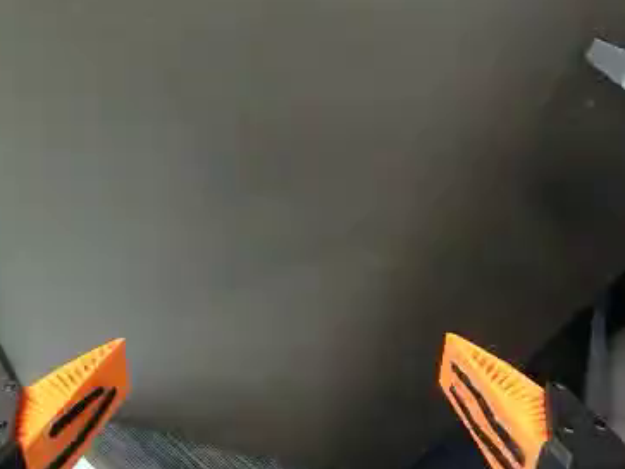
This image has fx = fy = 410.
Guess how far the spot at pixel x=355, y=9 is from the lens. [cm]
32.3cm

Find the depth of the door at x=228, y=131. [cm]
40.3cm

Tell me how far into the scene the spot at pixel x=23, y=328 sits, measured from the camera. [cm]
71.7cm

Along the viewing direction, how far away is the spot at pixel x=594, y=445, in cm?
12.3cm

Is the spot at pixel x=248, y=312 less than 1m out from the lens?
yes

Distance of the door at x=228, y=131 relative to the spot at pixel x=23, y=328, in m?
0.619m

